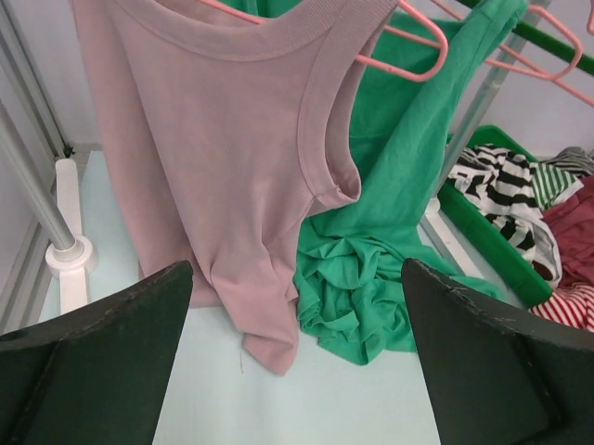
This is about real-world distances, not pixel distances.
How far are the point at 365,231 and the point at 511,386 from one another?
0.450 meters

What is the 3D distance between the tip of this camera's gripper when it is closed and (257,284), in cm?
32.9

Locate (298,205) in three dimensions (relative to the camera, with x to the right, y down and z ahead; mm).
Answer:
(-2, -21, 380)

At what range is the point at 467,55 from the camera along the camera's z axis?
0.300m

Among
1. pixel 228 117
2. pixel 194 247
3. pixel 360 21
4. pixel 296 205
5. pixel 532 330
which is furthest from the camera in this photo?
pixel 194 247

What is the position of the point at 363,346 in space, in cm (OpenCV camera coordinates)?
(8.4, 16.0, 47.9)

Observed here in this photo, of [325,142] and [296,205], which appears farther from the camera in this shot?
[296,205]

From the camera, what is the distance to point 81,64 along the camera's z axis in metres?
0.546

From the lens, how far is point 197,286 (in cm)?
47.2

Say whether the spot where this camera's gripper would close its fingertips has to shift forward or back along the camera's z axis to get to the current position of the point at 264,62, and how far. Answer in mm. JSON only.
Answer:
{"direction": "forward", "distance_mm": 128}

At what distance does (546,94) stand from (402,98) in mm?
554

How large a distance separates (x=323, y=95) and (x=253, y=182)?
0.109 m

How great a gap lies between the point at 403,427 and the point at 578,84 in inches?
29.38

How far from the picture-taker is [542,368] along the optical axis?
6.4cm

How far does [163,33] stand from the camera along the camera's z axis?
29.3cm

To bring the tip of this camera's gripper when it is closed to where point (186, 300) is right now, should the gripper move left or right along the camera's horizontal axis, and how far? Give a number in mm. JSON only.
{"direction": "left", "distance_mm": 43}

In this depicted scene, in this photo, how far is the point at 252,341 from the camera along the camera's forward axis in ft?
1.486

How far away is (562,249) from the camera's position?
0.559m

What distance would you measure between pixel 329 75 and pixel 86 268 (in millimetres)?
407

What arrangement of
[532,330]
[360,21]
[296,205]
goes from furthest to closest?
[296,205]
[360,21]
[532,330]

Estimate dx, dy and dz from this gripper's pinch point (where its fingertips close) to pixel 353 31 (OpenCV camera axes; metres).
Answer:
(0.037, -0.147, 0.091)

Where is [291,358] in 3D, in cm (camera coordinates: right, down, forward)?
(-1.0, 16.5, 44.9)

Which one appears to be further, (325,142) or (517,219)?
(517,219)

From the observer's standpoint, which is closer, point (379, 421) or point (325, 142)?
point (325, 142)

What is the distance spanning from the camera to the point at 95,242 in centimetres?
52.0

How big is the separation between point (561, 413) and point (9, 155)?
430 millimetres

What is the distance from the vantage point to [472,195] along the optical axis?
628mm
